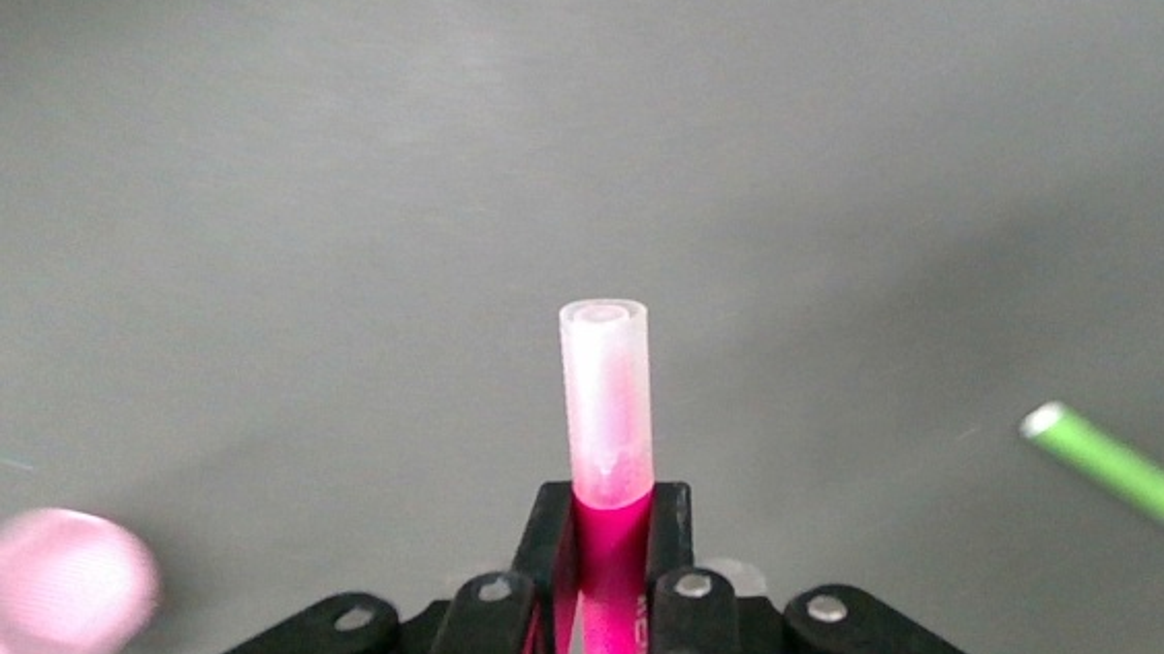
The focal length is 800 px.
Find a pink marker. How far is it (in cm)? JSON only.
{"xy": [603, 331], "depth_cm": 13.0}
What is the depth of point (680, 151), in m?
0.408
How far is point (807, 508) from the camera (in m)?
0.441
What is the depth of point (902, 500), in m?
0.441
